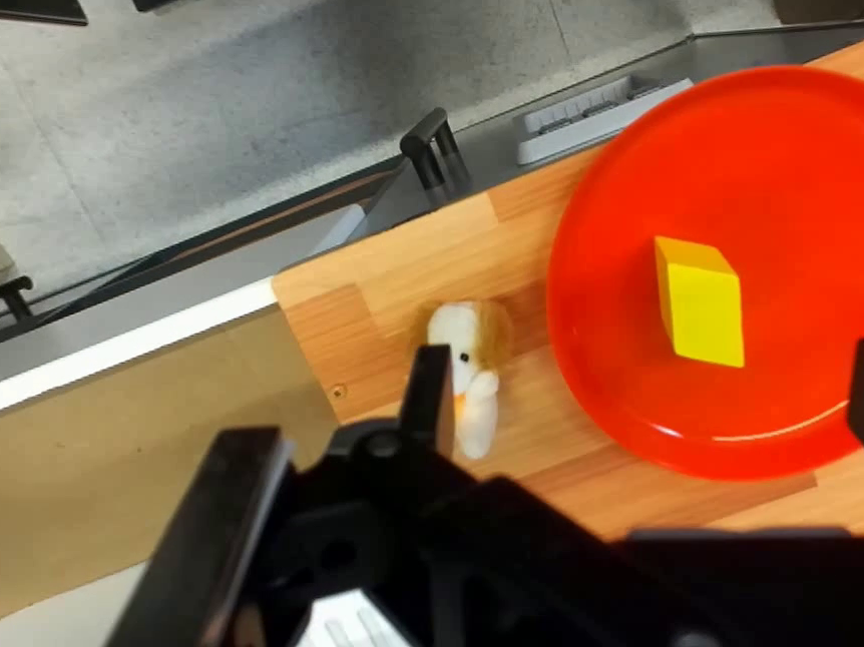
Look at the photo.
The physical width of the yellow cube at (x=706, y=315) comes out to 3.2 cm.
